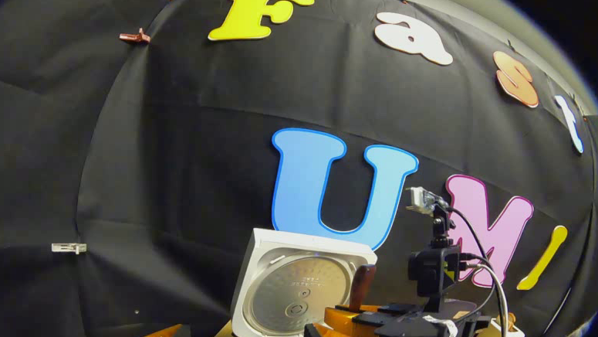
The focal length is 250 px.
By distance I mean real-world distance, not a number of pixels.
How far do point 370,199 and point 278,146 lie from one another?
24.0 cm

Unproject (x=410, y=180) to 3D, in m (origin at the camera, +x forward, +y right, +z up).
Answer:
(0.523, 0.256, -0.019)

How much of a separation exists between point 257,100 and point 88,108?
43.1 cm

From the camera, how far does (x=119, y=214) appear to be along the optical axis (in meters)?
0.514

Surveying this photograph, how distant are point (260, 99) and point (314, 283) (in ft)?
1.491

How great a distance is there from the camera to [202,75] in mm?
568

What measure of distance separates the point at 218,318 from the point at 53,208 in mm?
586

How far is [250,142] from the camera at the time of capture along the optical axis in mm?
553

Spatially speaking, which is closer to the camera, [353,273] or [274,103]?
[353,273]

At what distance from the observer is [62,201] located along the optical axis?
372mm

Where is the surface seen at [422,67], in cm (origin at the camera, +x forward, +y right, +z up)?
(54.0, 33.1, 31.1)

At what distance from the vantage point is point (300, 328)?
1.257ft

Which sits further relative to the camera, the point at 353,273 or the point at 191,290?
the point at 191,290

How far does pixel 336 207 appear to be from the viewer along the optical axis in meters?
0.538

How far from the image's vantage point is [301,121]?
546 millimetres

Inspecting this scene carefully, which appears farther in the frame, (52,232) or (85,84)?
(85,84)

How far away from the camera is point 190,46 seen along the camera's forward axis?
57.9cm
